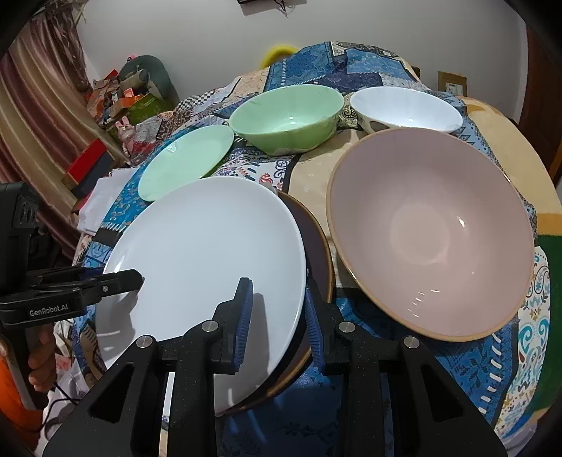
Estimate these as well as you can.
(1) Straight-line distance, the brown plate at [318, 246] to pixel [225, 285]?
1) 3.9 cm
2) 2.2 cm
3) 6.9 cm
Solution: 3
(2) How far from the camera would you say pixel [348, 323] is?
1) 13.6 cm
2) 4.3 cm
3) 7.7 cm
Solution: 3
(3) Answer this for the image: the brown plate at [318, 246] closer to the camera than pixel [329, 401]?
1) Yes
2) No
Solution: 2
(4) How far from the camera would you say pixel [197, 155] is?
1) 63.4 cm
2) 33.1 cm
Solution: 2
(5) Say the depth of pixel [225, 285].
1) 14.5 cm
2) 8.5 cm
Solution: 1
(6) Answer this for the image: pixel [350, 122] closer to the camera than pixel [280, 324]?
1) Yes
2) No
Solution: 2
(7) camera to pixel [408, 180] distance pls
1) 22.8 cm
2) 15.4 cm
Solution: 2
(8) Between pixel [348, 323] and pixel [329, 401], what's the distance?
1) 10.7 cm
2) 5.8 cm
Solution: 2
